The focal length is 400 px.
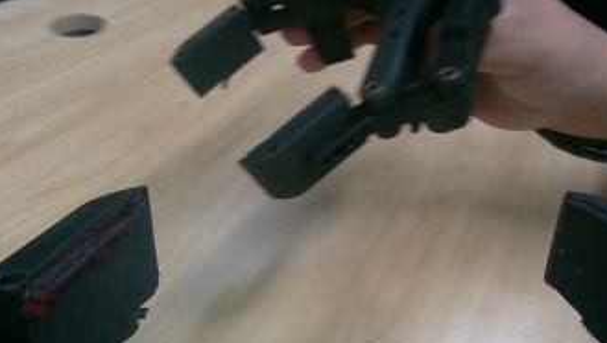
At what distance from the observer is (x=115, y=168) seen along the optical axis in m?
0.287

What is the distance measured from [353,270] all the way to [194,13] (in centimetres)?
35.4

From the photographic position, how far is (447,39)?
0.135 meters

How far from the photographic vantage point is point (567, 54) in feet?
0.573

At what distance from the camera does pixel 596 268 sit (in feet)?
0.244

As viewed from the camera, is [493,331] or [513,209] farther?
[513,209]

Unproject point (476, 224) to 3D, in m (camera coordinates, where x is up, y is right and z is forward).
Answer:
(-0.039, 0.129, 0.292)

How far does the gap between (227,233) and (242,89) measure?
16.0 cm

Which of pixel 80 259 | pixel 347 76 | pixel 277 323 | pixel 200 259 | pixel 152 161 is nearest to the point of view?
pixel 80 259

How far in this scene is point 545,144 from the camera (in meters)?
0.371

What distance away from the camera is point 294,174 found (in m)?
0.131

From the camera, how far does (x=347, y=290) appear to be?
0.241m

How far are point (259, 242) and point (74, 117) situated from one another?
18.6cm

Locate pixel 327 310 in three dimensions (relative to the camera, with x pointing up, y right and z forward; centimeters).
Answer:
(-8.2, 1.4, 23.0)

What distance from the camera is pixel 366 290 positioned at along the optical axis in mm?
243

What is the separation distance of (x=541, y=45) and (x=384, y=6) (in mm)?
69

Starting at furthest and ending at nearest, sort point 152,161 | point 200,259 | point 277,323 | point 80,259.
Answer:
point 152,161, point 200,259, point 277,323, point 80,259

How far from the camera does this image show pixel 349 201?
0.292 metres

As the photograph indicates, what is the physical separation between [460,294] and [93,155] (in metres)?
0.271

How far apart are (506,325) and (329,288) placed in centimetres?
11.1

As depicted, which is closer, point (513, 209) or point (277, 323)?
point (277, 323)

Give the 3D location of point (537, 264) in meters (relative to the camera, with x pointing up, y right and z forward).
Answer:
(-0.065, 0.164, 0.271)

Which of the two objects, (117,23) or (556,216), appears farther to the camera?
(117,23)
